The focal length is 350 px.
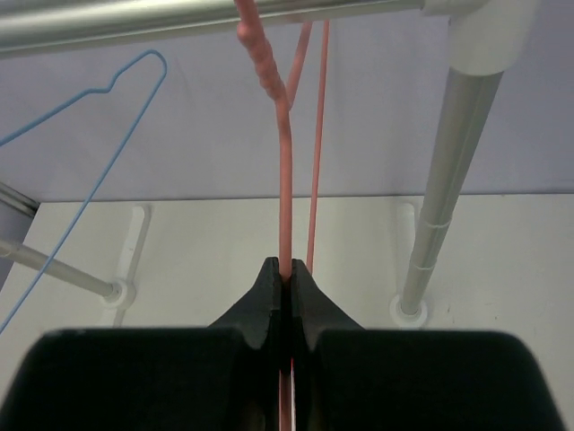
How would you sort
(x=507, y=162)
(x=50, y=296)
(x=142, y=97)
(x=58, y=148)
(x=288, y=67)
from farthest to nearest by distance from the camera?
(x=50, y=296), (x=58, y=148), (x=507, y=162), (x=142, y=97), (x=288, y=67)

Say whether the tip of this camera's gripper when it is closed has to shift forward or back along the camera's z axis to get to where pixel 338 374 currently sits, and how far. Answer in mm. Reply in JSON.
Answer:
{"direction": "back", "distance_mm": 117}

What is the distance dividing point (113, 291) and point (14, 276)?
288 millimetres

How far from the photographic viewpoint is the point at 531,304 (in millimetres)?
524

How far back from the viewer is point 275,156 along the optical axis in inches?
22.42

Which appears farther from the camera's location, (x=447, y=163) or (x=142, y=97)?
(x=142, y=97)

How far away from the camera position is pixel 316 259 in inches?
24.55

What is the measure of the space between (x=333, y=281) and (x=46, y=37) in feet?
1.701

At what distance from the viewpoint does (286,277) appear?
11.9cm

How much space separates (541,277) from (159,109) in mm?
625

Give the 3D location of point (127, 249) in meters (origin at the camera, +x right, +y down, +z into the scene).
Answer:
(-0.321, 0.059, 0.690)

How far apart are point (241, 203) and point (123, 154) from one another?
0.231m

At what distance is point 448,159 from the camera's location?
0.640 feet

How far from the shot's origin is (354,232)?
0.632 meters

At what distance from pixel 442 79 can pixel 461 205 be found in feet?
0.927

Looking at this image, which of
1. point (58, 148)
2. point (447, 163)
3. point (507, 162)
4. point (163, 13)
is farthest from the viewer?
point (58, 148)

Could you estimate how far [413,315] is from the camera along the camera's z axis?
0.522 metres

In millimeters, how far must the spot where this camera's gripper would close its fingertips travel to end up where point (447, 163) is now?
115

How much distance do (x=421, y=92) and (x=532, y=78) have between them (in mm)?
118

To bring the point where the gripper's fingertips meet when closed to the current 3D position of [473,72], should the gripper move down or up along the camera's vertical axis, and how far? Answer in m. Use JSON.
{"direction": "up", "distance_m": 0.078}

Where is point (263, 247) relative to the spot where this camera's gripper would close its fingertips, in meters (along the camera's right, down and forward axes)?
(-0.049, 0.032, 0.505)

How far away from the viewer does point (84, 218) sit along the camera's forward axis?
2.521ft

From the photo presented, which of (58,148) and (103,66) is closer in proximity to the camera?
(103,66)

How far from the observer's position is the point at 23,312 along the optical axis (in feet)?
2.269

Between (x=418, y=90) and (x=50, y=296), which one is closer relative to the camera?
(x=418, y=90)

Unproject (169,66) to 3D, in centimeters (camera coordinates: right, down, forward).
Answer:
(-14.6, -18.4, 42.0)

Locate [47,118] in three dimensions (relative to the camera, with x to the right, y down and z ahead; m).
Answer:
(-0.372, -0.153, 0.530)
